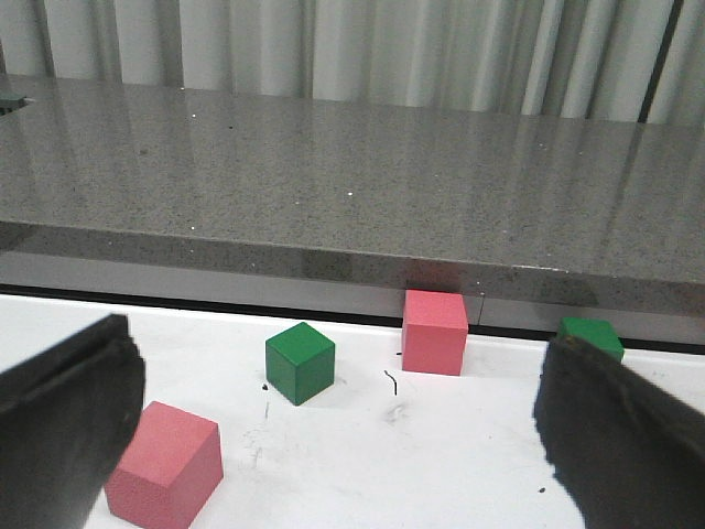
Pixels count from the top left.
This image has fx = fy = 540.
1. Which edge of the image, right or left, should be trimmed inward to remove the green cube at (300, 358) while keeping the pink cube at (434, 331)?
left
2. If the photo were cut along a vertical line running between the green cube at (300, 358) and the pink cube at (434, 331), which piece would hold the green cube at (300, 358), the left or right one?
left
